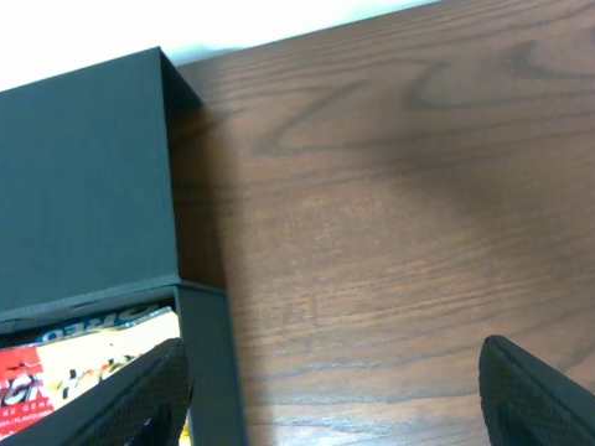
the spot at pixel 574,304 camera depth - 280 millimeters
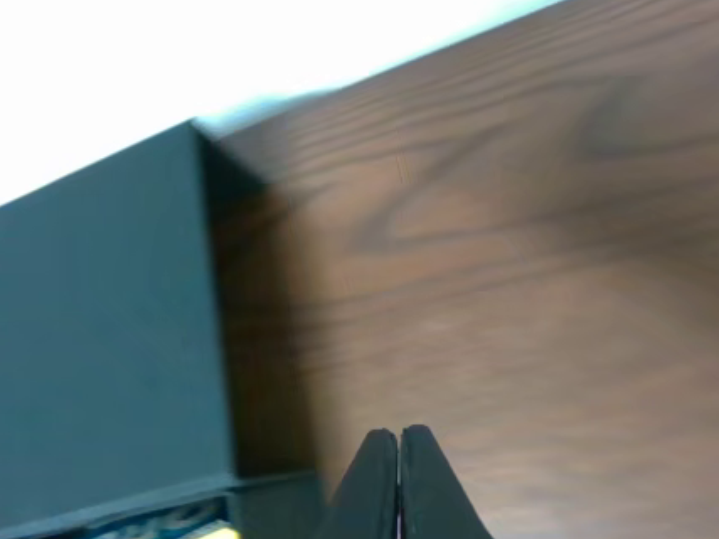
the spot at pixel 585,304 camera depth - 268 millimeters
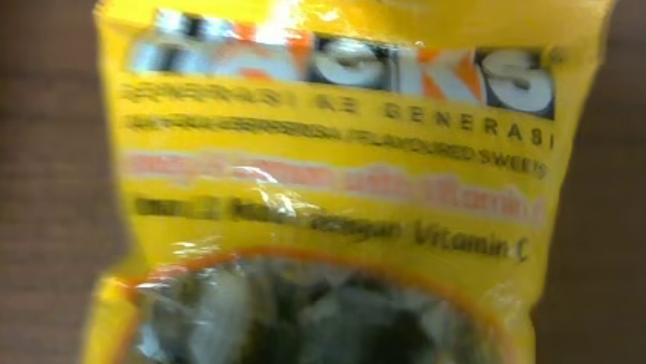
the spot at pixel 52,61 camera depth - 138 millimeters
